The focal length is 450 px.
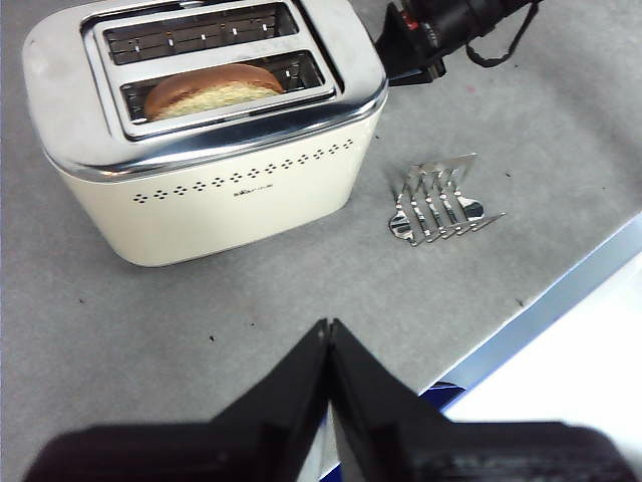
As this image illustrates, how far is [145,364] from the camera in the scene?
40.6 centimetres

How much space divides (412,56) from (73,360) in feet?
1.458

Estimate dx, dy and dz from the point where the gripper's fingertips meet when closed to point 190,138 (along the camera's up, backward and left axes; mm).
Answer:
(94, -162, 89)

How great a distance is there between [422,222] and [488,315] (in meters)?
0.120

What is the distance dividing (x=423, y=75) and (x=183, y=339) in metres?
0.394

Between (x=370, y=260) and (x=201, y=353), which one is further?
(x=370, y=260)

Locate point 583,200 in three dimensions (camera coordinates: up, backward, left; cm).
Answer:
(5.0, -55.3, -30.8)

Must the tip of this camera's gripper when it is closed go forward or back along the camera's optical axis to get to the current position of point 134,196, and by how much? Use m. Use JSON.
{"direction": "forward", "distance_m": 0.174}

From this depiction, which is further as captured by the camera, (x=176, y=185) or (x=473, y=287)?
(x=473, y=287)

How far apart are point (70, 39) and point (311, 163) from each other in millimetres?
185

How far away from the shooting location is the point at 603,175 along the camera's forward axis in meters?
0.574

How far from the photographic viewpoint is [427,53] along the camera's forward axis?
1.587 feet

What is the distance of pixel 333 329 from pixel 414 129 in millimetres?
477

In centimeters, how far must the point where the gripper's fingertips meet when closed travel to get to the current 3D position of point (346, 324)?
32.0

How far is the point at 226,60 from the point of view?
12.87 inches

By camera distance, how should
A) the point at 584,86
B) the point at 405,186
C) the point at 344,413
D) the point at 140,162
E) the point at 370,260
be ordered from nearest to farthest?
the point at 344,413 → the point at 140,162 → the point at 370,260 → the point at 405,186 → the point at 584,86

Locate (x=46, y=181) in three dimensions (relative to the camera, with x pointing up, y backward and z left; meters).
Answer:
(0.061, -0.461, 0.284)

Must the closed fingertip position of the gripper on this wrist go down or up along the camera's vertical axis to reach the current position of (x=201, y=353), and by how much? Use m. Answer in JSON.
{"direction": "down", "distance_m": 0.075}

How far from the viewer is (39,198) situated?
1.485 ft

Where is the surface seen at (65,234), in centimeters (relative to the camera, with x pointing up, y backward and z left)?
(0.7, -44.2, 25.4)

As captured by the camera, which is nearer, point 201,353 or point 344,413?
point 344,413

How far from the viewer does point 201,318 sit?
0.428 meters

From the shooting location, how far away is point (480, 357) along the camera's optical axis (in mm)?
456

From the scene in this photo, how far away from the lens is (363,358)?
0.103 m

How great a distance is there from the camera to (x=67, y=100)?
0.292m

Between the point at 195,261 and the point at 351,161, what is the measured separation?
7.33 inches

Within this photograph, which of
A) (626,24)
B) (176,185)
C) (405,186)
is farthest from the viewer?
(626,24)
